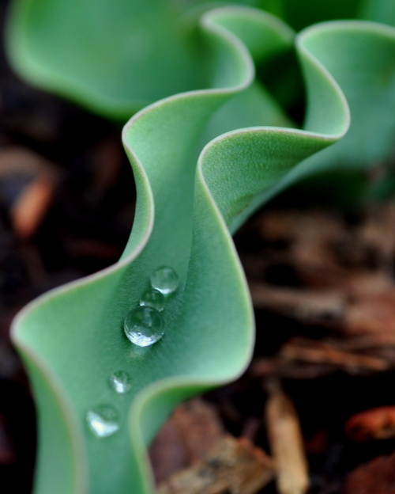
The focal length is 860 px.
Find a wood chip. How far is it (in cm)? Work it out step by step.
Pixel: (286, 442)
Endpoints: (274, 381), (295, 493)
Size in the image = sqrt((295 - 274)^2 + (493 - 381)^2) = 114 px
Physical size: about 1.8 cm
Distance from the camera = focal length * physical size / size in the image = 860 * 1.8 / 114 = 13.6 cm
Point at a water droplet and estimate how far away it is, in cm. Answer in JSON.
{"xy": [144, 326], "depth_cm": 11.1}
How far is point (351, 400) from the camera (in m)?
0.142
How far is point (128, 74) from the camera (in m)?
0.171
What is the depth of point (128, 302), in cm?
11.2
